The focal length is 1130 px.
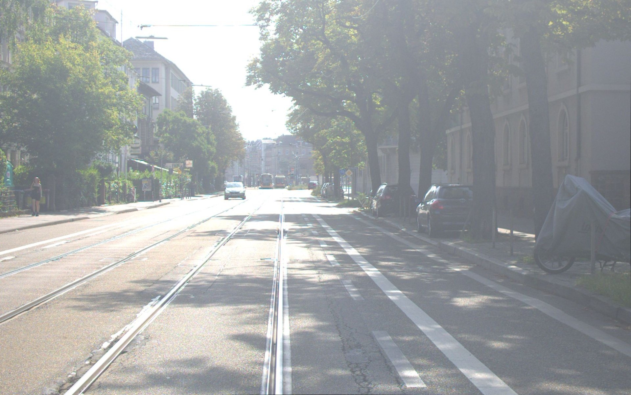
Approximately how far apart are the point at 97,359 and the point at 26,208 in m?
39.3

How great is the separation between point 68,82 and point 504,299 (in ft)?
147

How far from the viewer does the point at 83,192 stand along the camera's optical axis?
6019 centimetres

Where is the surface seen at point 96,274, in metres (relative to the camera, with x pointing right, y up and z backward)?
(-3.54, -1.30, -18.37)

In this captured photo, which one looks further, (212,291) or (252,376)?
(212,291)

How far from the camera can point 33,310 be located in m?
13.2

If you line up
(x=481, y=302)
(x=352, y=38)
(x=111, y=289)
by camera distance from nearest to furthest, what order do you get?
(x=481, y=302)
(x=111, y=289)
(x=352, y=38)

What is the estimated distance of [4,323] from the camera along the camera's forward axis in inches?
477

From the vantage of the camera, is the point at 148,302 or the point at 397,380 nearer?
the point at 397,380

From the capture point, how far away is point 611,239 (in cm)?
1679

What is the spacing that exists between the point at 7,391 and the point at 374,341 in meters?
3.82

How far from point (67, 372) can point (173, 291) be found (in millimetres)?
6519

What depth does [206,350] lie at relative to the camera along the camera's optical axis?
10.0 meters

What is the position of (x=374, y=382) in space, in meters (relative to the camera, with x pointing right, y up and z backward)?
(0.47, -1.43, -8.58)

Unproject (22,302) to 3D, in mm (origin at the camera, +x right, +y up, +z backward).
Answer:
(-3627, -1355, -14047)

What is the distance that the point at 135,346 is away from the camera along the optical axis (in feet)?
33.7

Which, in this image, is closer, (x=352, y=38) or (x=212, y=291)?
(x=212, y=291)

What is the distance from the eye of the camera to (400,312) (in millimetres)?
13175

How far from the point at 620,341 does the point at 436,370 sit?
2.99 m

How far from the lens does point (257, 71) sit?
2302 inches

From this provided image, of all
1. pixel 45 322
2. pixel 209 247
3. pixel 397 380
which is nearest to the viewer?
pixel 397 380

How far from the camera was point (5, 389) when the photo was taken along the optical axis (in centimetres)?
826

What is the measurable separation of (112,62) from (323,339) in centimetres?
5126
